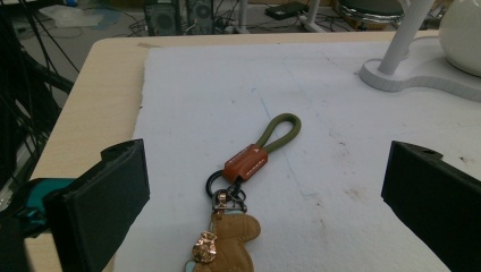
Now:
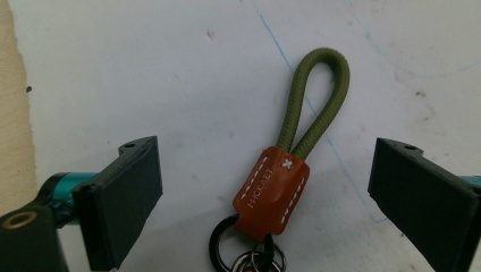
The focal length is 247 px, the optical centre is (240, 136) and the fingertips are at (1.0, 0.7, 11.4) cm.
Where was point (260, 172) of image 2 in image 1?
[241, 153]
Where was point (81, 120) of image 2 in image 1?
[160, 122]
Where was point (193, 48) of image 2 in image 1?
[223, 105]
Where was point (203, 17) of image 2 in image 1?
[232, 95]
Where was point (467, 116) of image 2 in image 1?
[369, 158]
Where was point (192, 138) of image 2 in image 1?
[211, 139]
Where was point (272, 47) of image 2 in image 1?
[263, 111]
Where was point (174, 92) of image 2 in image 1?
[208, 119]
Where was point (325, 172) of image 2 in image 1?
[278, 167]
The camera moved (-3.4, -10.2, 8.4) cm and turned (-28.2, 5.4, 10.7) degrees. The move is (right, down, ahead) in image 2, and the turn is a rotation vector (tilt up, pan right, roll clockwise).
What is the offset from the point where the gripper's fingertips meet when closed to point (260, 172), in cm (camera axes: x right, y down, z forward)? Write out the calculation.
In image 1: (241, 153)
Lens distortion: small
Without the rotation = (241, 153) rotated by (28.2, -5.4, -10.7) degrees = (207, 27)
Disparity in y = 27 − 172 = -145 px
Pixels from centre = 27 − 136 = -109 px
Depth = (focal length × move down − pixels from centre × move ahead) ÷ disparity = (247 × (-10.2) − (-109) × 8.4) ÷ (-145) = (-2519.4 − (-915.6)) ÷ (-145) = -1603.8 ÷ (-145) = 11.1 cm
Right of the camera = (x − centre x) × depth ÷ focal length = (260 − 240) × 11.1 ÷ 247 = 0.9 cm
Down from the camera = (y − centre y) × depth ÷ focal length = (172 − 136) × 11.1 ÷ 247 = 1.6 cm
From the fingertips = (right, down, depth) − fingertips = (0.9, 1.6, 11.1) − (1.0, 0.7, 11.4) = (-0.1, 0.9, -0.3) cm
Between the fingers? yes
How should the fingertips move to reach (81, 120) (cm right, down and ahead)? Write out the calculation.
In image 1: (160, 122)
Lens distortion: small
Without the rotation = (160, 122) rotated by (28.2, -5.4, -10.7) degrees = (104, 5)
Disparity in y = 5 − 120 = -115 px
Pixels from centre = 5 − 136 = -131 px
Depth = (focal length × move down − pixels from centre × move ahead) ÷ disparity = (247 × (-10.2) − (-131) × 8.4) ÷ (-115) = (-2519.4 − (-1100.4)) ÷ (-115) = -1419 ÷ (-115) = 12.3 cm
Right of the camera = (x − centre x) × depth ÷ focal length = (81 − 240) × 12.3 ÷ 247 = -7.9 cm
Down from the camera = (y − centre y) × depth ÷ focal length = (120 − 136) × 12.3 ÷ 247 = -0.8 cm
From the fingertips = (right, down, depth) − fingertips = (-7.9, -0.8, 12.3) − (1.0, 0.7, 11.4) = (-8.9, -1.5, 0.9) cm
Between the fingers? no
